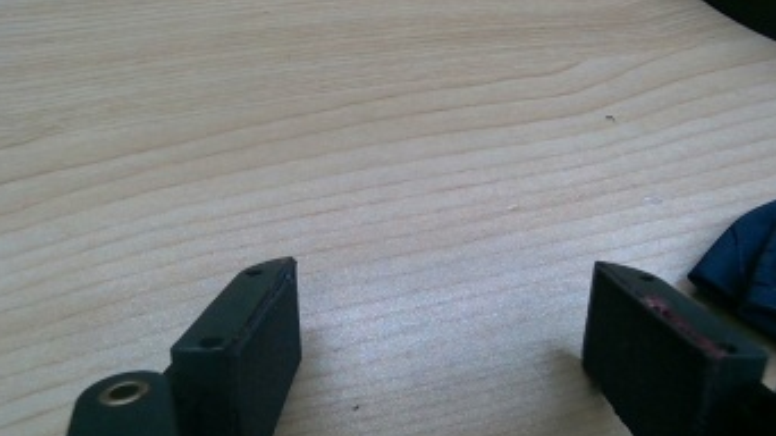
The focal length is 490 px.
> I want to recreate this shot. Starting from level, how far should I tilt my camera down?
54 degrees.
